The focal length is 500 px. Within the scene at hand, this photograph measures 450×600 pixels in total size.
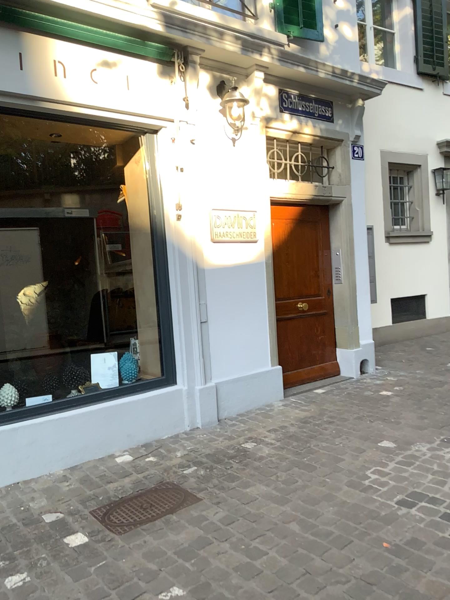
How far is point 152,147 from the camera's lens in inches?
151

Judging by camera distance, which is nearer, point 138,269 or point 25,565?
point 25,565

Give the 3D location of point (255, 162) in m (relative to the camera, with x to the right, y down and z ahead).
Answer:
(0.27, -1.14, 4.35)

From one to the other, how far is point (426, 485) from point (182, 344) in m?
1.96

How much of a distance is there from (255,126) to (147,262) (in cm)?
150

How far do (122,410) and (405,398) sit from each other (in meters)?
2.76

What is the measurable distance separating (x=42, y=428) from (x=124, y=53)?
8.55 feet

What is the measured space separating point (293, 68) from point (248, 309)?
2178 mm

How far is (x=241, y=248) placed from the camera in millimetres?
4223

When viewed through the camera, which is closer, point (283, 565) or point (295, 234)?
point (283, 565)

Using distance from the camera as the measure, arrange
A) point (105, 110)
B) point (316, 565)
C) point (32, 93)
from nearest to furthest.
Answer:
point (316, 565)
point (32, 93)
point (105, 110)

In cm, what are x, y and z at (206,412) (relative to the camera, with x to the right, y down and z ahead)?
(-14, 95, 398)

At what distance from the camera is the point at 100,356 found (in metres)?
4.13

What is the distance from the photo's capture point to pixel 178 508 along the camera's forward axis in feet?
9.25

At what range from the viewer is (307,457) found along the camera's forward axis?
3.44 metres

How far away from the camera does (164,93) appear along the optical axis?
376cm

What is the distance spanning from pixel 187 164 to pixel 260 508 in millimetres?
2552

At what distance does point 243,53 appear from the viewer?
3975 mm

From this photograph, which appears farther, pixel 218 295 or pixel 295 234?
pixel 295 234

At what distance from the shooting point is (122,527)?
2.65 metres

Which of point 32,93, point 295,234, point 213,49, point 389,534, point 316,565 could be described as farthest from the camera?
point 295,234

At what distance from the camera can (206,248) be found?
4.03 meters

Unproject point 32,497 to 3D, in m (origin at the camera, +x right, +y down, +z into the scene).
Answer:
(-1.16, 1.24, 3.04)
